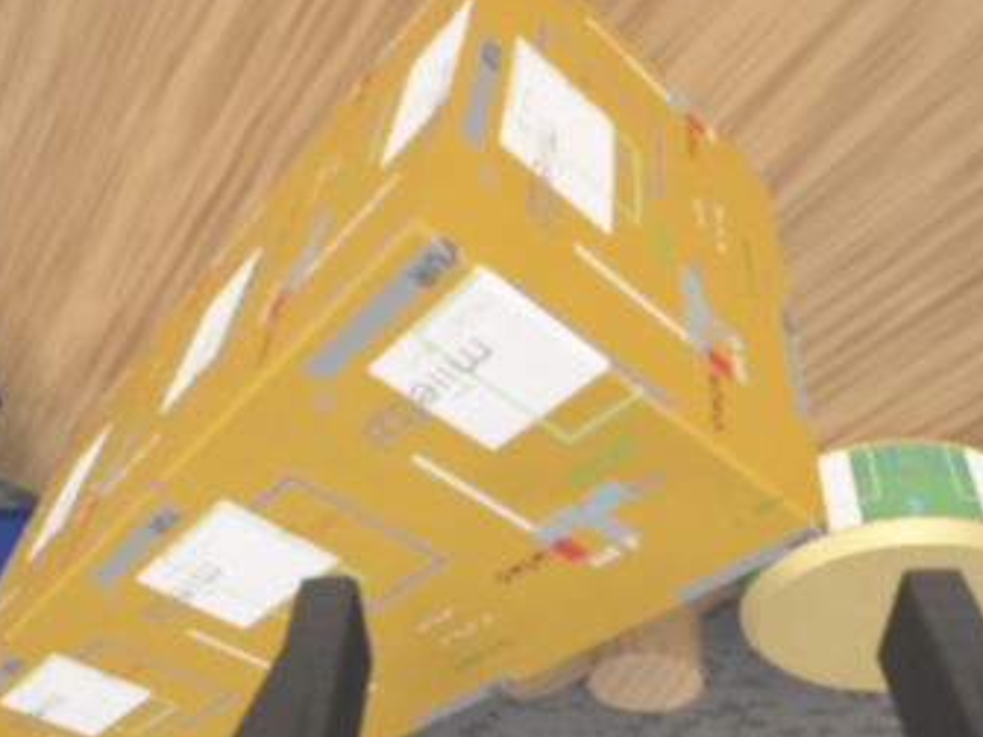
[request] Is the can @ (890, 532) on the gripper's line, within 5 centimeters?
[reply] Nope
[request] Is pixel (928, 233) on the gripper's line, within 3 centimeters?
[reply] Nope
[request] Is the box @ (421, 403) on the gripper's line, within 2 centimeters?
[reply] Nope
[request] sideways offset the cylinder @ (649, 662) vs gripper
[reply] About 2.7 centimeters right, I think.
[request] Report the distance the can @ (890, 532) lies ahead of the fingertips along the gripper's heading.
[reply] I'd say 9.3 centimeters.
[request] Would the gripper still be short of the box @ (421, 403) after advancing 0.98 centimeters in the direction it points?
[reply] Yep
